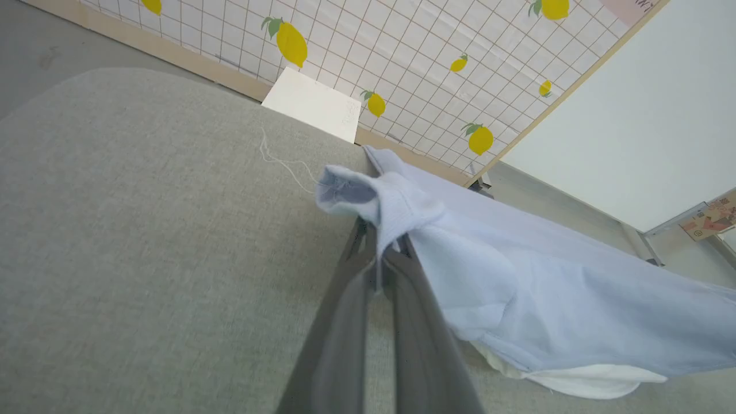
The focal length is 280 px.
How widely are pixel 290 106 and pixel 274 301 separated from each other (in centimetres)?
52.3

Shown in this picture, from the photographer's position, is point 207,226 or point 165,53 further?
point 165,53

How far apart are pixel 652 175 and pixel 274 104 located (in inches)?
55.56

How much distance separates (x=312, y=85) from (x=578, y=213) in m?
1.258

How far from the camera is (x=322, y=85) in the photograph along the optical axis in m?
0.718

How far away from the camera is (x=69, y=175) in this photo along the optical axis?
6.53 inches

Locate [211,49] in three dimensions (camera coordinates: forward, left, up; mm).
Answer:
(673, 370, 355)

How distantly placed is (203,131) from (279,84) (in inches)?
18.28

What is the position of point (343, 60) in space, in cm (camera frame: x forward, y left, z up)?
(66.9, 5.4, 32.3)

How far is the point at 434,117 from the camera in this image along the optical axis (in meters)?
0.760

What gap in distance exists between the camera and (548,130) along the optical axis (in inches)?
38.09

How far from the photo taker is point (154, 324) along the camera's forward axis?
139 millimetres

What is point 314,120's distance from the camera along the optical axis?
0.615 m

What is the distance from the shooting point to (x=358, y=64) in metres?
0.673

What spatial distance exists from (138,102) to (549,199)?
137.0cm

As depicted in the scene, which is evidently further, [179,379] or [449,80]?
[449,80]

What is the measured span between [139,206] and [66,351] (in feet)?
0.268

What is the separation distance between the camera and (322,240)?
0.209 metres

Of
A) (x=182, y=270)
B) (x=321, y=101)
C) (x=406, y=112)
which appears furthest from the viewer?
(x=406, y=112)

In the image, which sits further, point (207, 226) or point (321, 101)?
point (321, 101)

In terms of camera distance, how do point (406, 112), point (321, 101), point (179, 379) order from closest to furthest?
point (179, 379)
point (321, 101)
point (406, 112)

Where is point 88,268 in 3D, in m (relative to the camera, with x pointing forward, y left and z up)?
(0.142, 0.144, -0.037)

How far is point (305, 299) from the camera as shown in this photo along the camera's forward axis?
0.583ft
